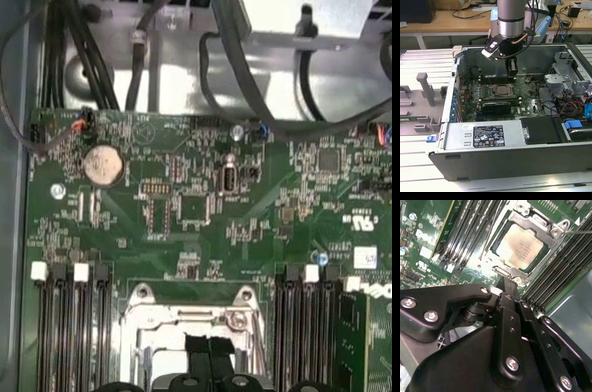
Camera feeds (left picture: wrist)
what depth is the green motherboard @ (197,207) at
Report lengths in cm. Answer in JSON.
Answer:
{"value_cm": 21.6}
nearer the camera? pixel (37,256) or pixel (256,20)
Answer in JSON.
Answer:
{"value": "pixel (256,20)"}
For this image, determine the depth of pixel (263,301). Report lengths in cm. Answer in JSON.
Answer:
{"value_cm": 21.7}
